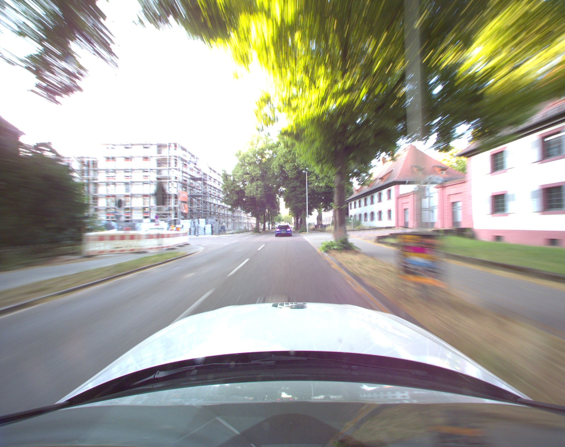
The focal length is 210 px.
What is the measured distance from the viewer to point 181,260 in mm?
9348

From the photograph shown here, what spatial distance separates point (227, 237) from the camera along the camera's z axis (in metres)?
25.6

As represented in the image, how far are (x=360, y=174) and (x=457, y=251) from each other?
8.54 meters

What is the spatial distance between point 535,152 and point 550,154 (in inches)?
51.2

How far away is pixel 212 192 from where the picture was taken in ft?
172

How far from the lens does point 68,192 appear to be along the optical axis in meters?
9.38

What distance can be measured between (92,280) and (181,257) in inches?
177

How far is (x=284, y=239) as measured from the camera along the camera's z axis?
1878cm

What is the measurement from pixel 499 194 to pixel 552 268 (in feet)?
42.2

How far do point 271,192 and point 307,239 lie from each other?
30.2 m

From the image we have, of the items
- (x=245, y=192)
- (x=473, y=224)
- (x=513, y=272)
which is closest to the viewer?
(x=513, y=272)

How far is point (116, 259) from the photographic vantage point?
898cm

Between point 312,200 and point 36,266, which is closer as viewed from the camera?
point 36,266

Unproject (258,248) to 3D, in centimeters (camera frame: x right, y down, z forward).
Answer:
(-171, 155, 1281)

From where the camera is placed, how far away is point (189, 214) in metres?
40.2

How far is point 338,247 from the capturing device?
30.0ft

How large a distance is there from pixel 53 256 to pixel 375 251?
1366cm

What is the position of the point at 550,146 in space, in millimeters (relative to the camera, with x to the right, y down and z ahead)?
(16205, -4565, 12977)

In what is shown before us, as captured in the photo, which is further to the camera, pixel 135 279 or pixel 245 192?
pixel 245 192

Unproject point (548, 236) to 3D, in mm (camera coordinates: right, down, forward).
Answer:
(15031, 824, 12140)

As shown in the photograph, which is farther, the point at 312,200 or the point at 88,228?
the point at 312,200

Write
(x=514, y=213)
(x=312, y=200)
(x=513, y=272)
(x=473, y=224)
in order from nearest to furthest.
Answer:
(x=513, y=272) → (x=514, y=213) → (x=473, y=224) → (x=312, y=200)

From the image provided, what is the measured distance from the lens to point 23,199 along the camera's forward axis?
26.4 ft
